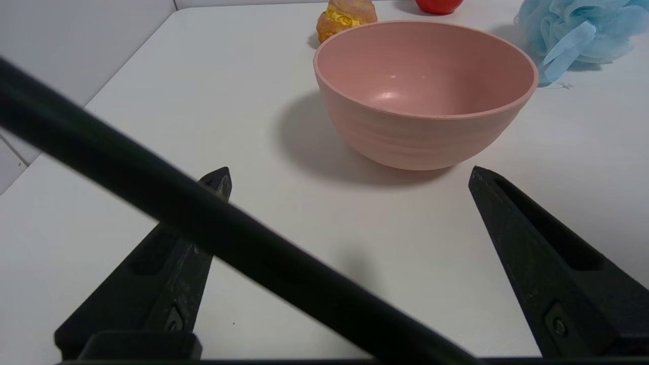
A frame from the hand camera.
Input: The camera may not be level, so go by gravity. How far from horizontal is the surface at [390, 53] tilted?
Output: 80 deg
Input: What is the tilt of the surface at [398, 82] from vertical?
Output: 32 deg
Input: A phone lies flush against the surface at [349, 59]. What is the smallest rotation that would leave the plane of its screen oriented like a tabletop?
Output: 74 deg
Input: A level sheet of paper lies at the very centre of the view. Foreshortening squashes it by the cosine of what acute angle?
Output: 45 deg
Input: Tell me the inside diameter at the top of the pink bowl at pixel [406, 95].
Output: 13.7 cm
